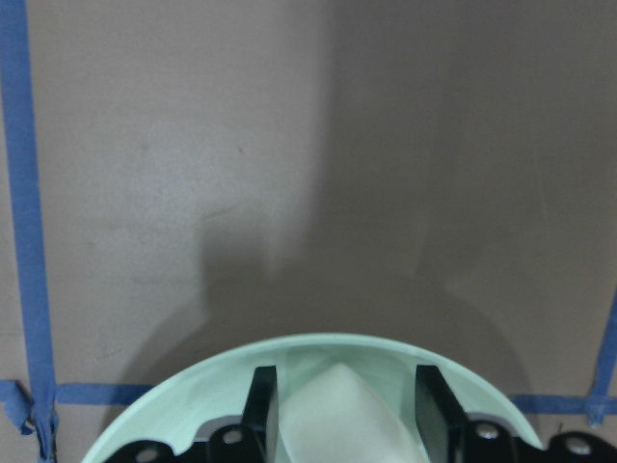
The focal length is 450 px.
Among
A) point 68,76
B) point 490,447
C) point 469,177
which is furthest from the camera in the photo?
point 469,177

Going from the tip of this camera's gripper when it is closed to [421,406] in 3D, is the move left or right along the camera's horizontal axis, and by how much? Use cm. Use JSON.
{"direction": "right", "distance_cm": 2.4}

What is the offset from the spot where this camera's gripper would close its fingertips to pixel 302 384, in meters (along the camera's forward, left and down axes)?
(0.020, 0.016, 0.003)

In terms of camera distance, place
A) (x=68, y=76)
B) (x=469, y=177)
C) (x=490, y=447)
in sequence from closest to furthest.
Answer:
(x=490, y=447), (x=68, y=76), (x=469, y=177)

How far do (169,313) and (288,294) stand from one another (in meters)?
0.047

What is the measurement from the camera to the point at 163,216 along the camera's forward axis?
0.165 m

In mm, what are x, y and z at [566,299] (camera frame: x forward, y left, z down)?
(188, -107, 28)

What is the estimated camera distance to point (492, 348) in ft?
0.625

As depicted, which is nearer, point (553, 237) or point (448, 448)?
point (448, 448)

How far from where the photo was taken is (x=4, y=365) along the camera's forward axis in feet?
0.565

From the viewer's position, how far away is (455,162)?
6.67 inches

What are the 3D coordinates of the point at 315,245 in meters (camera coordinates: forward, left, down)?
(0.172, -0.002, 0.005)

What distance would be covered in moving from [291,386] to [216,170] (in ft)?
0.296

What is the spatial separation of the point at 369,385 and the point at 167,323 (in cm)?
8.7

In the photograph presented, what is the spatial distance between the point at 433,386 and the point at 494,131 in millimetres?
95

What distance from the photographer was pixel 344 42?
155 mm

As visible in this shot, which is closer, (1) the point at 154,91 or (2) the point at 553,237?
(1) the point at 154,91

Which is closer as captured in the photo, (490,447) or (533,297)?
(490,447)

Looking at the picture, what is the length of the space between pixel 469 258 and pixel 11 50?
0.179 m

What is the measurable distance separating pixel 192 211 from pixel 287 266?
0.136ft

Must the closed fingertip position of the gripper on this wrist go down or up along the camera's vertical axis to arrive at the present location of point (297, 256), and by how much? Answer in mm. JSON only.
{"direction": "up", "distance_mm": 49}

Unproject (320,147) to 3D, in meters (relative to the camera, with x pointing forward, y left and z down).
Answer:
(0.164, -0.003, -0.032)

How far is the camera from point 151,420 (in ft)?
0.553

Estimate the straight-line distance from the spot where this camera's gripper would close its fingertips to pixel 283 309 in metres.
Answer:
0.040

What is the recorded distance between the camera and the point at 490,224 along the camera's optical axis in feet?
0.580

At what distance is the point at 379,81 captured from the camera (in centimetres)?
16.0

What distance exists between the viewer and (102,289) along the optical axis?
0.556ft
